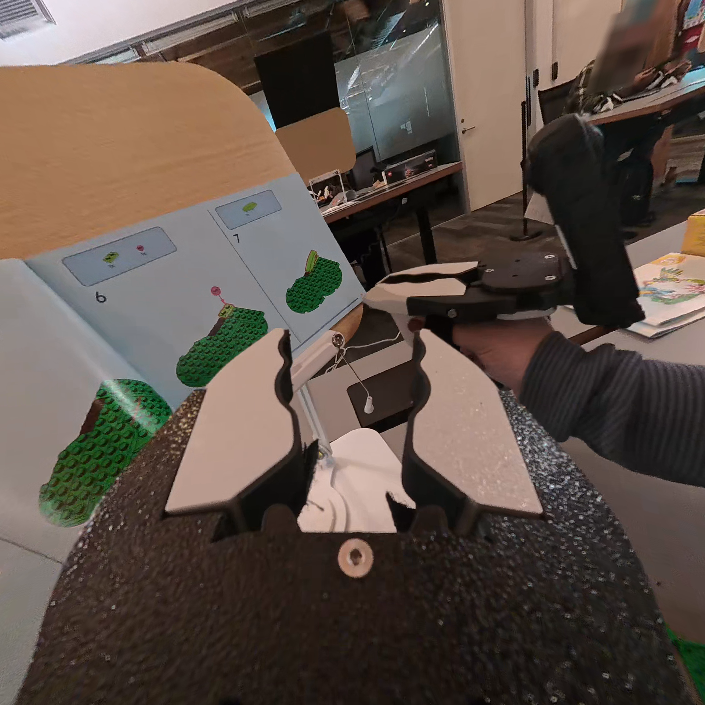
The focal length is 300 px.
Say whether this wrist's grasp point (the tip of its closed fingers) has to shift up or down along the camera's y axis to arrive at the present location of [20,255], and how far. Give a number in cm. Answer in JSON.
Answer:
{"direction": "up", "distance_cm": 3.9}

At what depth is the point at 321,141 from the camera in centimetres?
128.4

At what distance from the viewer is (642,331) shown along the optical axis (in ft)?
1.178

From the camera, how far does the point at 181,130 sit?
8.06 inches

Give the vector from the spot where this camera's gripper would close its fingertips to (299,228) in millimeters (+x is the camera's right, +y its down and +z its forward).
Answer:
(-46, -98, 112)

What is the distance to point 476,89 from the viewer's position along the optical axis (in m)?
3.298

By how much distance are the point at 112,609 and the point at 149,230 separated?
0.653 ft

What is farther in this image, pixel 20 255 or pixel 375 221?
pixel 375 221

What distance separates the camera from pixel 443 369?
100 millimetres

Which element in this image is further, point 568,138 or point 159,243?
point 159,243

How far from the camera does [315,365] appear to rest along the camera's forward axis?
0.737 ft

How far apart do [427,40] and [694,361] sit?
13.775 ft

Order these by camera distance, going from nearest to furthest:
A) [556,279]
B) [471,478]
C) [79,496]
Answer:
1. [471,478]
2. [79,496]
3. [556,279]

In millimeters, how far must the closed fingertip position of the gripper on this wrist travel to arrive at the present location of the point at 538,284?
127

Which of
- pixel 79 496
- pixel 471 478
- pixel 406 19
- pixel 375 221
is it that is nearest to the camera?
pixel 471 478

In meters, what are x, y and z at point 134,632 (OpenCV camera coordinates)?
(-0.031, 0.039, 0.041)

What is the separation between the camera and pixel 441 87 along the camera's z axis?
10.592ft

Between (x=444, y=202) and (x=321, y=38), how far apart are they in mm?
3190

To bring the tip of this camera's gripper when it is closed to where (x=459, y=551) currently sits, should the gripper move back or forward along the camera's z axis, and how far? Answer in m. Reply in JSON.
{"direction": "back", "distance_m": 0.093}

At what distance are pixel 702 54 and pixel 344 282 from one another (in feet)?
12.648

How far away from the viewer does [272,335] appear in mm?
118

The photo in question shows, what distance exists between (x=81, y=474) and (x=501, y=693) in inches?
6.58

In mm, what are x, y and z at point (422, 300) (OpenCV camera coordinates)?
(51, -37, 215)

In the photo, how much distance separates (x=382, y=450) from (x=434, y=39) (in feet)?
14.244

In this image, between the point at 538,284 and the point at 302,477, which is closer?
the point at 302,477

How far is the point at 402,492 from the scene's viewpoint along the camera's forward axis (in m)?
0.292

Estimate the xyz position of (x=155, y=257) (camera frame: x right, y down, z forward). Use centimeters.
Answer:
(-12.1, -5.8, 18.3)
